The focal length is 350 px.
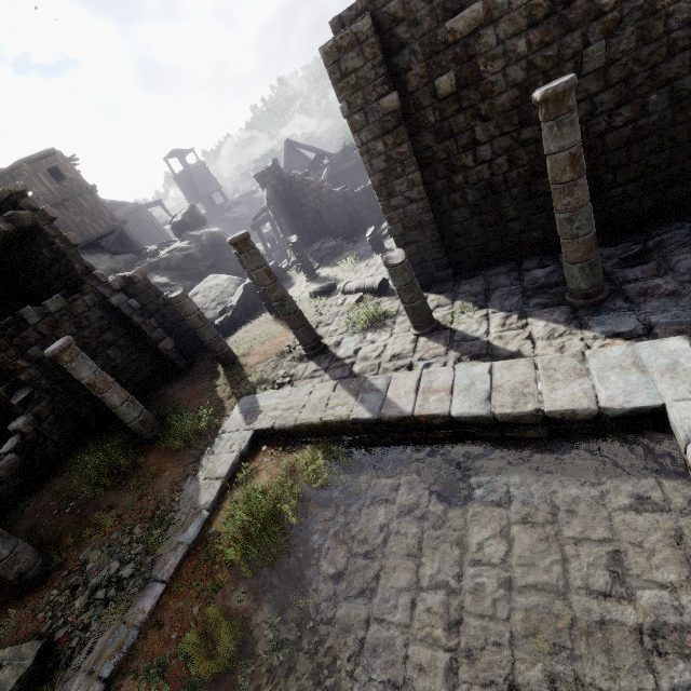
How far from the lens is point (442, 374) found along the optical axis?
6691 mm

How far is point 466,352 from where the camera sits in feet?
24.3

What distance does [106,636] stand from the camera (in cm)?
550

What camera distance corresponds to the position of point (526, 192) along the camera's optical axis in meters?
8.68

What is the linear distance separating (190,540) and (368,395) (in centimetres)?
431

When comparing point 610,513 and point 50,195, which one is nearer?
point 610,513

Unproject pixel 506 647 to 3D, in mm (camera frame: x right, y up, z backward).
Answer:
(1725, -3226, -3693)

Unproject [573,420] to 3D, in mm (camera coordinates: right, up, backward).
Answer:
(3320, -1091, -5023)

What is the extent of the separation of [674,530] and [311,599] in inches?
182

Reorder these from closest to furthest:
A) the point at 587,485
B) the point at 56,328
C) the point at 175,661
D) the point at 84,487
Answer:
the point at 587,485, the point at 175,661, the point at 84,487, the point at 56,328

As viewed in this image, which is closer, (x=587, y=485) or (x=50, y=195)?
(x=587, y=485)

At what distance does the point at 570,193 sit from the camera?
232 inches

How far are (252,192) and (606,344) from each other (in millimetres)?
44114

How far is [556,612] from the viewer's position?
3732mm

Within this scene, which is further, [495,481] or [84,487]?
[84,487]

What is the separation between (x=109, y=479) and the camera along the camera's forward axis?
27.3 feet

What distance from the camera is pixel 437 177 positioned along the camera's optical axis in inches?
357

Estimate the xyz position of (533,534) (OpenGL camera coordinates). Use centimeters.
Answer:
(240, -242, -441)

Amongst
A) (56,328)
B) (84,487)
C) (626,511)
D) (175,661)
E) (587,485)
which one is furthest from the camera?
(56,328)

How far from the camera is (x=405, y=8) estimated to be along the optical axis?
7266 mm

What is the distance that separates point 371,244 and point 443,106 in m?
7.51

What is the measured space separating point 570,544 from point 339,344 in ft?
23.5

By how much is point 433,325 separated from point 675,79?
6.63 metres
